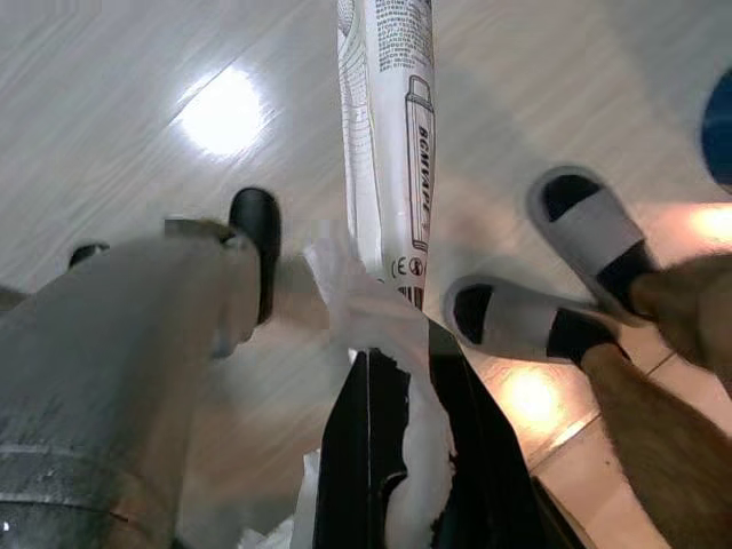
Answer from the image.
ok so the spot at column 102, row 138 and the white wrapper located at column 387, row 170, which one is further away from the camera in this shot
spot at column 102, row 138
what depth is the spot at column 379, row 193 at
[millimeters]
127
Say the depth of the spot at column 461, row 34. [millimeters]
584
How far from the camera would you say the spot at column 493, row 48 is? [millimeters]
586
Find which of the spot at column 682, row 308 and the spot at column 565, row 70 lies farther from the camera.
spot at column 565, row 70
